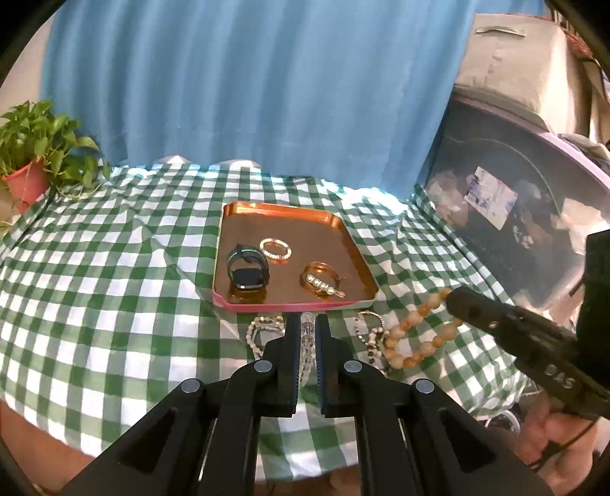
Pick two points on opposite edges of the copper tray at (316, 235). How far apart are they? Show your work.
Physical span ≈ 25.8 cm
Edge pixels: (216, 256), (362, 256)
Span in pixels = 362 - 216 = 146 px
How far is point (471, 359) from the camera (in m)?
0.306
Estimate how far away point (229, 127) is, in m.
0.525
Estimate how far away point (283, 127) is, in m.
0.510
